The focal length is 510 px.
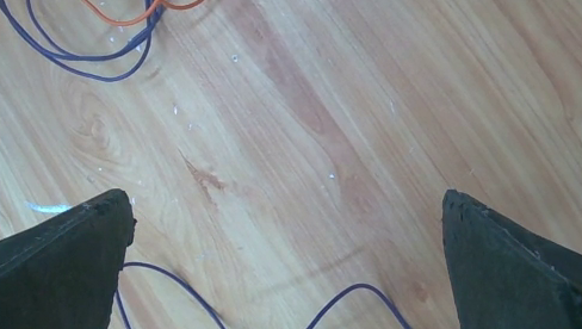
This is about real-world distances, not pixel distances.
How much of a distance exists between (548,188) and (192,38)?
0.550 feet

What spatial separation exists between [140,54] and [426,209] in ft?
0.504

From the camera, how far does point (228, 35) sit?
233 mm

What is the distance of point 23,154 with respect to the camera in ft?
0.936

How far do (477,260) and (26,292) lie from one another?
0.302 feet

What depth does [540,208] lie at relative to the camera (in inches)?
7.98

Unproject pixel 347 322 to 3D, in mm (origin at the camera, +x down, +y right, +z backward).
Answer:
(73, 26, -240)

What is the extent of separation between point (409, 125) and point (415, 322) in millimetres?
88

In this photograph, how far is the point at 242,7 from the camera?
8.97 inches

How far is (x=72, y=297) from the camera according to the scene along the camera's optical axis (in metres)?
0.114

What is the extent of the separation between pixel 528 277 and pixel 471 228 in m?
0.031

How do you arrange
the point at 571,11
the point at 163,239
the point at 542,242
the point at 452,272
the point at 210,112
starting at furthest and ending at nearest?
1. the point at 163,239
2. the point at 210,112
3. the point at 571,11
4. the point at 452,272
5. the point at 542,242

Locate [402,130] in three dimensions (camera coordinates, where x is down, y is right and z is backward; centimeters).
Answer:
(-1.4, 4.7, -21.5)

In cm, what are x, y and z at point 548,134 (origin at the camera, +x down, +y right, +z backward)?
(-1.2, 10.1, -19.7)

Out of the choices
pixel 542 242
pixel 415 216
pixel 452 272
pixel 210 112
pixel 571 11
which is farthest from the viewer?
pixel 210 112

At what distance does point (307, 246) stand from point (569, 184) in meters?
0.114

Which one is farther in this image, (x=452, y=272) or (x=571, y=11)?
(x=571, y=11)

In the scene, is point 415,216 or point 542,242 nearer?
point 542,242

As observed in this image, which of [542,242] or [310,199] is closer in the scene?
[542,242]

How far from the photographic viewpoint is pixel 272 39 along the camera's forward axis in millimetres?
226

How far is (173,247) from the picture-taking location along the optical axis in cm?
26.4

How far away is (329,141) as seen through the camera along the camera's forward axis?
226 mm

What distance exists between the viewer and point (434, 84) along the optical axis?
20.7cm
